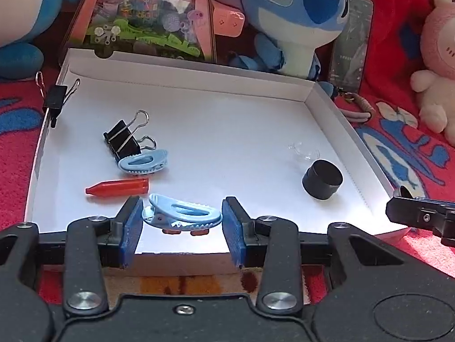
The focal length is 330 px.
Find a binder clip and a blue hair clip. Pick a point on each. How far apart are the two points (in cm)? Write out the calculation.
Binder clip: at (126, 139), depth ≈ 25.8 cm
Blue hair clip: at (182, 215), depth ≈ 14.6 cm
Gap in the image plane ≈ 5.3 cm
Depth gap = 25.8 - 14.6 = 11.2 cm
Straight-line distance = √(gap in the image plane² + depth gap²) = √(5.3² + 11.2²) = 12.4 cm
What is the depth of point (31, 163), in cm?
23.4
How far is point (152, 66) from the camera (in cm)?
34.8
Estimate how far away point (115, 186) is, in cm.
22.6
